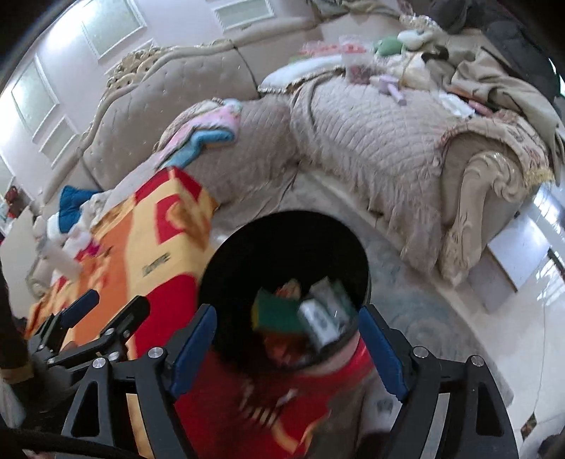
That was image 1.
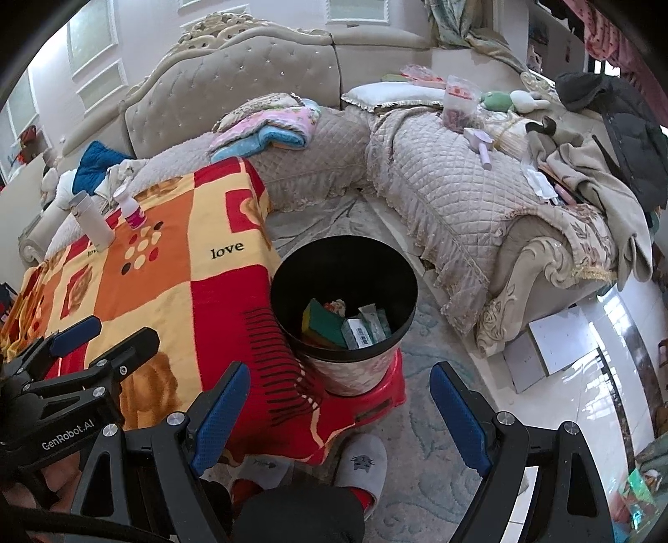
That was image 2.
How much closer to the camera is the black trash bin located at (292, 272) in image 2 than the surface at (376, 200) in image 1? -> 0.318 metres
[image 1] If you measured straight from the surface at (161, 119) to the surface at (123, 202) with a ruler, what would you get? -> 1.039 metres
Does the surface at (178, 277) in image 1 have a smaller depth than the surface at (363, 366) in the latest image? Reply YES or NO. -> YES
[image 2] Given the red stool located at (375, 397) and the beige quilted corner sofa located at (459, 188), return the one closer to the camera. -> the red stool
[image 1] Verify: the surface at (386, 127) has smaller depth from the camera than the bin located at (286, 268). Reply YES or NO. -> NO
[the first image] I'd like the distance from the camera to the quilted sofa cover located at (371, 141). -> 0.569 metres
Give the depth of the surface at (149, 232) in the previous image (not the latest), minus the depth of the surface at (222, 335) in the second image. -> 0.066 metres
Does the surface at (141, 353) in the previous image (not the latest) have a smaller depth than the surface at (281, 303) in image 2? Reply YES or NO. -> YES
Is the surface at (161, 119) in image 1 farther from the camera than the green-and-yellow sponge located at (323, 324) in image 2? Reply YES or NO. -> YES
